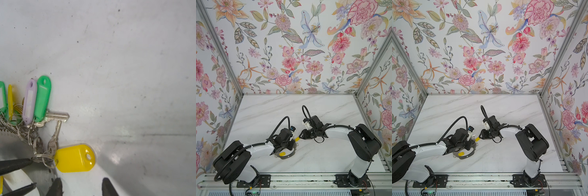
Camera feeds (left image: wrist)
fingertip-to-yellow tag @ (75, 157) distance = 29mm.
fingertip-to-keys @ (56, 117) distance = 65mm.
